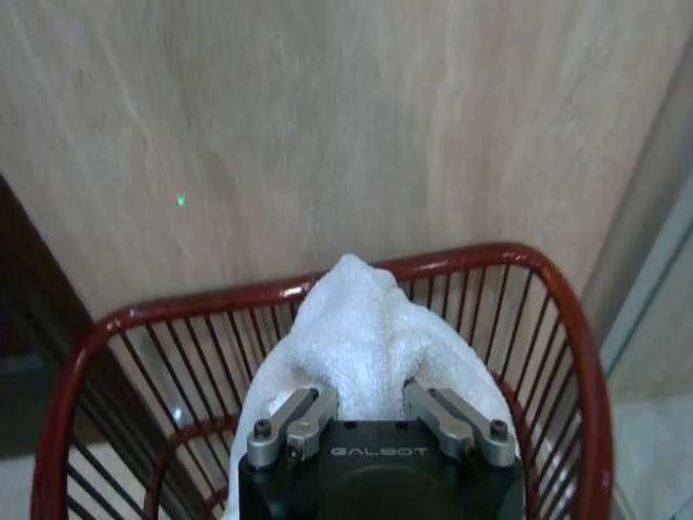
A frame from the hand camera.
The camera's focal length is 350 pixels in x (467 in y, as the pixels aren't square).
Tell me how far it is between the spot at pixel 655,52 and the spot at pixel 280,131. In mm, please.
About 256 millimetres, straight-line.
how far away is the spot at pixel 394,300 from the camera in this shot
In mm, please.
Roughly 204 millimetres.
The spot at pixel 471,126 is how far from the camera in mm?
256 millimetres.
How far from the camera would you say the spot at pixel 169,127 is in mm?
Roughly 237 millimetres.
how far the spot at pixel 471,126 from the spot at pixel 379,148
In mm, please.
That's roughly 68 millimetres.
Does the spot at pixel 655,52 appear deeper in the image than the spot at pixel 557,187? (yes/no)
No
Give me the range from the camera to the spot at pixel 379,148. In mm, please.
Maybe 259 millimetres.
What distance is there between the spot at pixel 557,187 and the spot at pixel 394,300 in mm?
~179 millimetres
